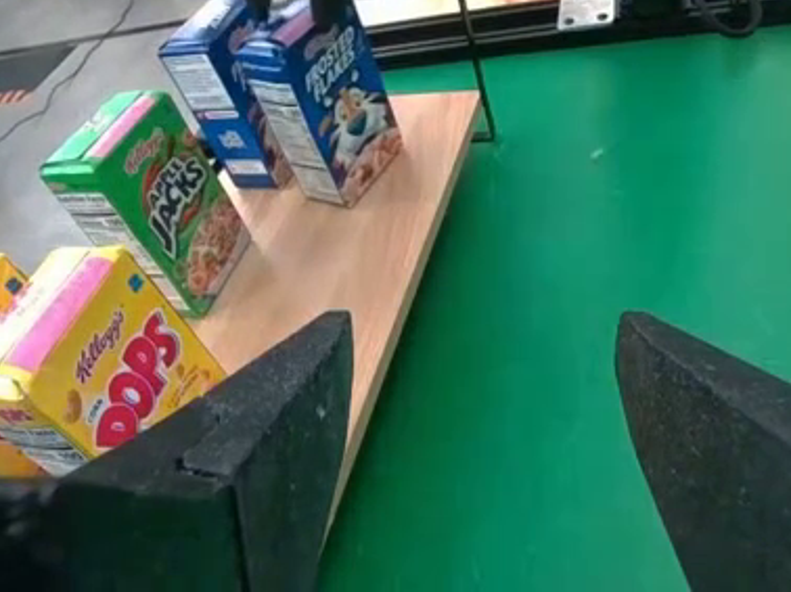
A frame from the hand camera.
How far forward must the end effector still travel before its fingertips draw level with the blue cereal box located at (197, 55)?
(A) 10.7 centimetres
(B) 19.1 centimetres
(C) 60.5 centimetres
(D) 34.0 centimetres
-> (D) 34.0 centimetres
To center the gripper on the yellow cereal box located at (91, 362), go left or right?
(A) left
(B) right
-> (A) left
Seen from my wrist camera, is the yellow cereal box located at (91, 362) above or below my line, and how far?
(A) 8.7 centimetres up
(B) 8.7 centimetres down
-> (B) 8.7 centimetres down
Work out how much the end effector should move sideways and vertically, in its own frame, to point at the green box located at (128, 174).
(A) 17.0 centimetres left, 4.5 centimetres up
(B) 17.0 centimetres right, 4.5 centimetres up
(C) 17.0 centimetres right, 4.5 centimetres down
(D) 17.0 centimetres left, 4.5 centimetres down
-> (D) 17.0 centimetres left, 4.5 centimetres down
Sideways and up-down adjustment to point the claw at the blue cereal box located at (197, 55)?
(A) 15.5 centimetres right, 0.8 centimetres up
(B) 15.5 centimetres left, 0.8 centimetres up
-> (B) 15.5 centimetres left, 0.8 centimetres up
